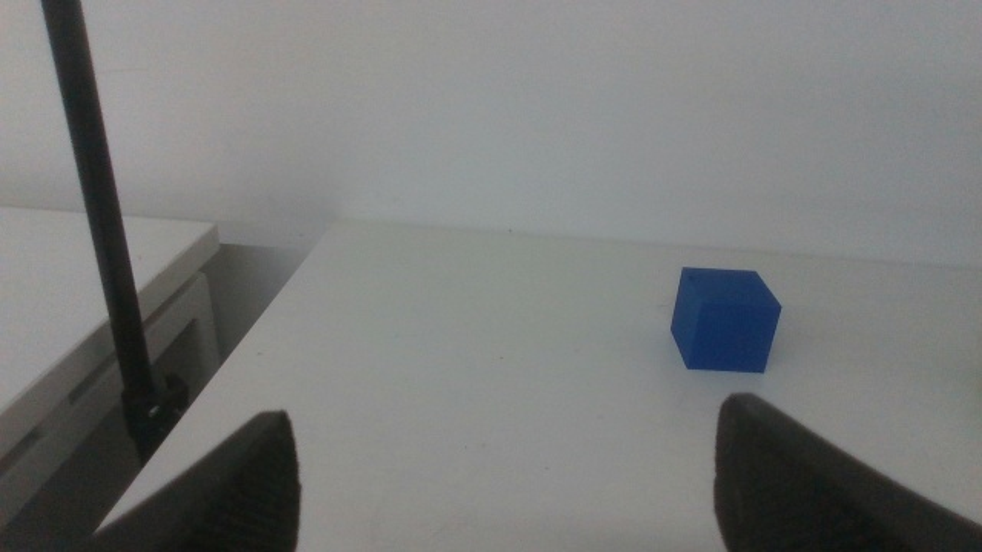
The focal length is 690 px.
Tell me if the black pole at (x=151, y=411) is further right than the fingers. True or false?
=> False.
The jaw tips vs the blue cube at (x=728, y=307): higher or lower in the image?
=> Lower.
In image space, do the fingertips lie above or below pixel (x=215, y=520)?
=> Above.
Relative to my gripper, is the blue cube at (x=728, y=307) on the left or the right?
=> Right.
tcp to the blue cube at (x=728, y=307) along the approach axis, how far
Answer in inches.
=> 12 in.
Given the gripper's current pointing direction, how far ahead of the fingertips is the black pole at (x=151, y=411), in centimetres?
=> 32 cm.
